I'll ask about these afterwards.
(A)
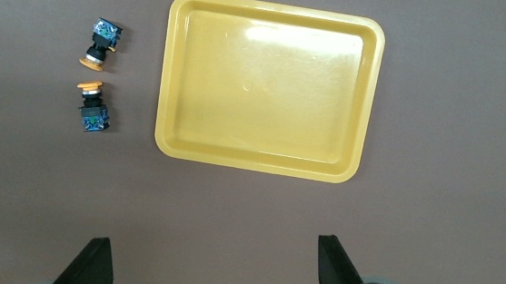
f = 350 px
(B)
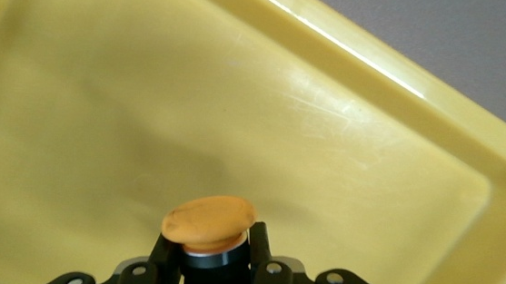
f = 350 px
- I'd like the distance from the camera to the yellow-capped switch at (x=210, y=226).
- Approx. 13 centimetres
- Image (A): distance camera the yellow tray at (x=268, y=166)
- Approx. 57 centimetres
